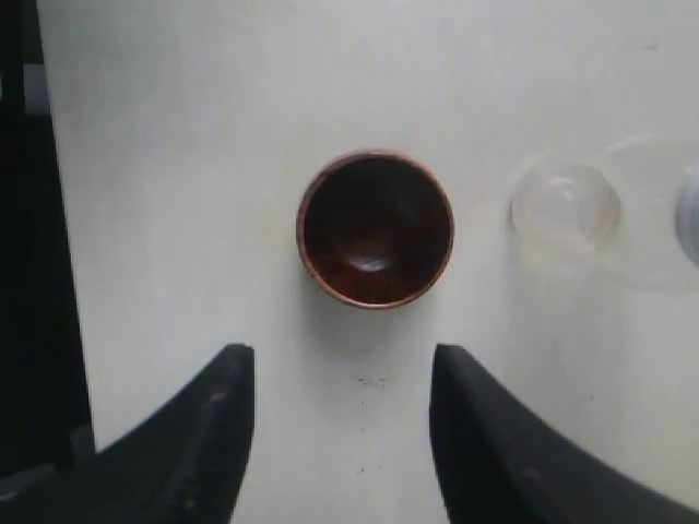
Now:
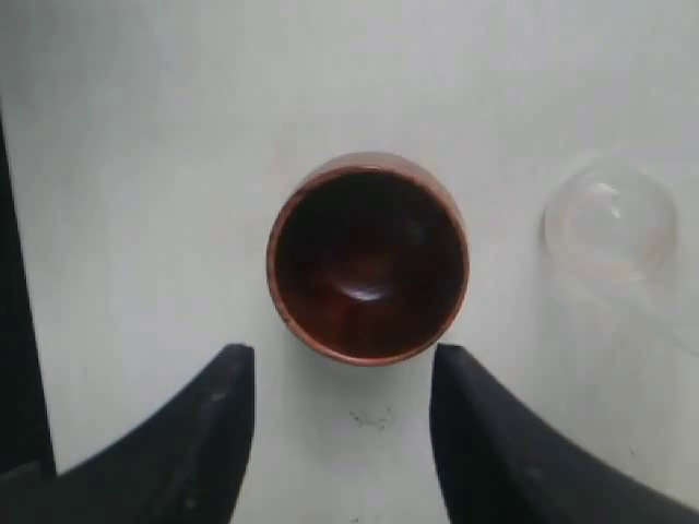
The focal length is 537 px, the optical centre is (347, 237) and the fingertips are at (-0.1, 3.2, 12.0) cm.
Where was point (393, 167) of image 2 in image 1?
[395, 153]
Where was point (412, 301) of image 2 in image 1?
[407, 267]
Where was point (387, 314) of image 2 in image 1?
[388, 278]
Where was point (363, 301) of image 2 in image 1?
[369, 271]
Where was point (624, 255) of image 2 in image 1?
[577, 230]
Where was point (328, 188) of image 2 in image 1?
[345, 171]
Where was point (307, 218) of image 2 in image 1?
[328, 197]
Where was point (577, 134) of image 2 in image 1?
[533, 136]
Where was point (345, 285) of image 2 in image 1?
[355, 259]
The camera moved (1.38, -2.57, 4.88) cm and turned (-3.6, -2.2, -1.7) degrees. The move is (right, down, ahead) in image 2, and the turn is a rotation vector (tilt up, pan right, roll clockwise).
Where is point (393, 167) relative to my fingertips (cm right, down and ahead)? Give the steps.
In image 1: (395, 153)
Lens distortion: small
Without the rotation = (395, 153) rotated by (3.6, 2.2, 1.7) degrees = (420, 119)
Parallax in y = 119 − 167 = -48 px
Pixels from centre = 119 − 237 = -118 px
Depth = (focal length × move down − pixels from centre × move ahead) ÷ parallax = (537 × (-2.57) − (-118) × 4.88) ÷ (-48) = (-1380.09 − (-575.84)) ÷ (-48) = -804.25 ÷ (-48) = 16.8 cm
Right of the camera = (x − centre x) × depth ÷ focal length = (393 − 347) × 16.8 ÷ 537 = 1.4 cm
Down from the camera = (y − centre y) × depth ÷ focal length = (167 − 237) × 16.8 ÷ 537 = -2.2 cm
Offset = (right, down, depth) − fingertips = (1.4, -2.2, 16.8) − (-0.1, 3.2, 12.0) = (1.5, -5.4, 4.8) cm
Would closing now pinch that exact spot? no
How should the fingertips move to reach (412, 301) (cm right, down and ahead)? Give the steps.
In image 1: (407, 267)
Lens distortion: small
Without the rotation = (407, 267) rotated by (3.6, 2.2, 1.7) degrees = (427, 235)
Parallax in y = 235 − 301 = -66 px
Pixels from centre = 235 − 237 = -2 px
Depth = (focal length × move down − pixels from centre × move ahead) ÷ parallax = (537 × (-2.57) − (-2) × 4.88) ÷ (-66) = (-1380.09 − (-9.76)) ÷ (-66) = -1370.33 ÷ (-66) = 20.8 cm
Right of the camera = (x − centre x) × depth ÷ focal length = (412 − 347) × 20.8 ÷ 537 = 2.5 cm
Down from the camera = (y − centre y) × depth ÷ focal length = (301 − 237) × 20.8 ÷ 537 = 2.5 cm
Offset = (right, down, depth) − fingertips = (2.5, 2.5, 20.8) − (-0.1, 3.2, 12.0) = (2.6, -0.7, 8.8) cm
Would closing now pinch that exact spot? no
